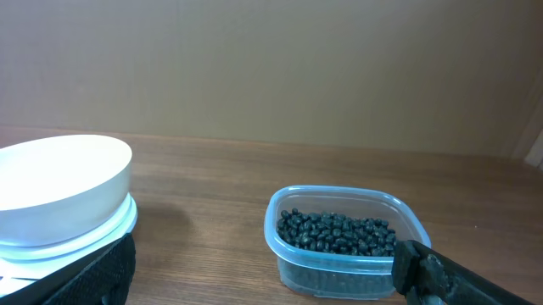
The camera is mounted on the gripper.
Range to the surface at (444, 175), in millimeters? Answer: Roughly 528 millimeters
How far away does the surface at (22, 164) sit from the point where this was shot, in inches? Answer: Roughly 13 inches
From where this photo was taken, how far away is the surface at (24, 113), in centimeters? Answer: Roughly 64 centimeters
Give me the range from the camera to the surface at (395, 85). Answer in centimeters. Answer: Roughly 56 centimeters
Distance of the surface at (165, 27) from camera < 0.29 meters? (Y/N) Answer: N
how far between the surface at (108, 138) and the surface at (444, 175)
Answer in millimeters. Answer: Roughly 582 millimeters
